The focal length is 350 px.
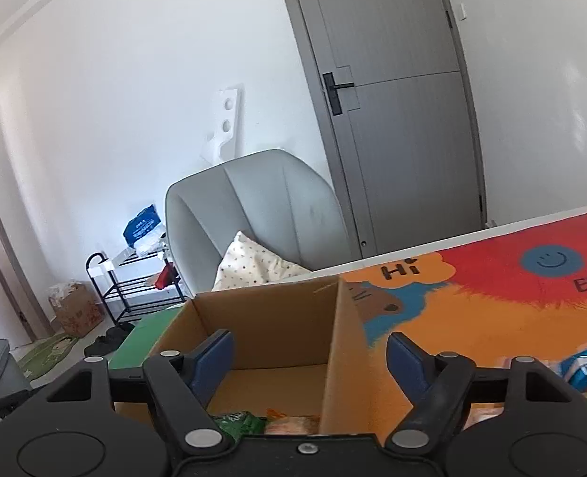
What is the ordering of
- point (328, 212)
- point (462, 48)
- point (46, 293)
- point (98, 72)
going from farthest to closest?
point (46, 293) → point (98, 72) → point (462, 48) → point (328, 212)

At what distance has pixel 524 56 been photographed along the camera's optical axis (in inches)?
39.44

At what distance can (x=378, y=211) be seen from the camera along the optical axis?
1.921 m

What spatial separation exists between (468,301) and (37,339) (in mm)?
3065

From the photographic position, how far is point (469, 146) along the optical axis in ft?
5.716

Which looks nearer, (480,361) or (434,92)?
(480,361)

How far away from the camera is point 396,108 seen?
1709 mm

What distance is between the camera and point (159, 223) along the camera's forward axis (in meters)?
2.009

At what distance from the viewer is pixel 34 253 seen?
2.165 m

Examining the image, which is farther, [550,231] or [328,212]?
[328,212]

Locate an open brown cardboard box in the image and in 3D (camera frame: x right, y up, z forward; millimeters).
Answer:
(280, 328), at (-13, -84, 322)

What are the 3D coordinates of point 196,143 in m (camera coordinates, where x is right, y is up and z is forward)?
(-0.538, 0.526, 1.848)

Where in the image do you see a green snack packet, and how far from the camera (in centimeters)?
(238, 423), 25.0 centimeters

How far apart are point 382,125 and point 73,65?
6.257ft

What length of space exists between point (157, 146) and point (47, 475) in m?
2.052

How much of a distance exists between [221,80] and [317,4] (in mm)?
653

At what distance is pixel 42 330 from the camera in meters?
2.210

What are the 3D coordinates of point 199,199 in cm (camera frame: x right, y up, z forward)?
(-24.1, 10.0, 88.3)

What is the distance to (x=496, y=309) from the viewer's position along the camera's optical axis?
335 millimetres
